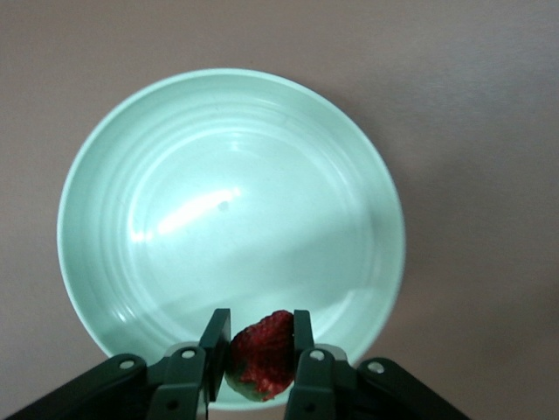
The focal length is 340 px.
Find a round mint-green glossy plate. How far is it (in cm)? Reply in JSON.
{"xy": [131, 174], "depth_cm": 20.6}
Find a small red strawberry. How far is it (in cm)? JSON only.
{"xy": [262, 355], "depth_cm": 13.2}
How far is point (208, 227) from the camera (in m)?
0.213
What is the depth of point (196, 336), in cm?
22.3
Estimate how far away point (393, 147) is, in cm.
20.9
